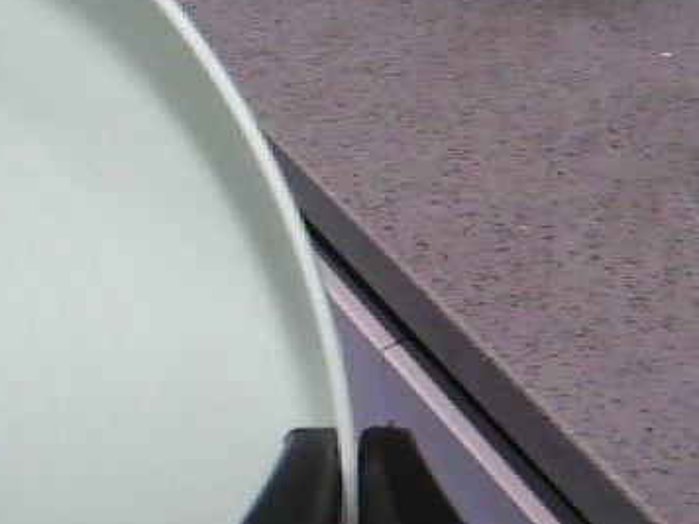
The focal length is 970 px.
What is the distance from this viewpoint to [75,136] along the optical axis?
0.145 meters

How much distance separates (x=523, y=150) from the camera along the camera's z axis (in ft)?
1.820

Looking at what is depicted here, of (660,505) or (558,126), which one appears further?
(558,126)

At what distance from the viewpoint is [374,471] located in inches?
4.02

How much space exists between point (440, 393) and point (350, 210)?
109 mm

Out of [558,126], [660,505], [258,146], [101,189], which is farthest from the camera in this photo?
[558,126]

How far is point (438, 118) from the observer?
0.588m

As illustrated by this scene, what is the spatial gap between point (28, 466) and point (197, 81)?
0.210 ft

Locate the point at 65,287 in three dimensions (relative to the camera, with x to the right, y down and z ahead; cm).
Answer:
(-4.3, 0.4, 14.7)

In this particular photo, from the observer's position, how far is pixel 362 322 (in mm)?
557

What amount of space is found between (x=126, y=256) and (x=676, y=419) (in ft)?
1.017

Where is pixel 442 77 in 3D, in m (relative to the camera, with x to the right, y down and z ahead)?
(0.060, -0.119, 0.626)

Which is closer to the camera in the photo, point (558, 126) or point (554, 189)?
point (554, 189)

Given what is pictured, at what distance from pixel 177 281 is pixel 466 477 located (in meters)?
0.370

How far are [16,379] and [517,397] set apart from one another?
11.95 inches

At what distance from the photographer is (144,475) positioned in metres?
0.143

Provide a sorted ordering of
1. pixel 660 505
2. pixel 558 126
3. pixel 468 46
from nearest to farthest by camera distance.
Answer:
pixel 660 505 < pixel 558 126 < pixel 468 46

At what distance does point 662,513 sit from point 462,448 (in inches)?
5.23

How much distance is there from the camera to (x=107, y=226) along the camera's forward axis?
0.145 meters

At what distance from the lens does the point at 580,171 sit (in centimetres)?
53.5

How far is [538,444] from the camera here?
1.382 ft

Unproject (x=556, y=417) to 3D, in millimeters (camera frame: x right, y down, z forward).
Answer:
(86, 64, 403)

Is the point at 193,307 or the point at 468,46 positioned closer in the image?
the point at 193,307
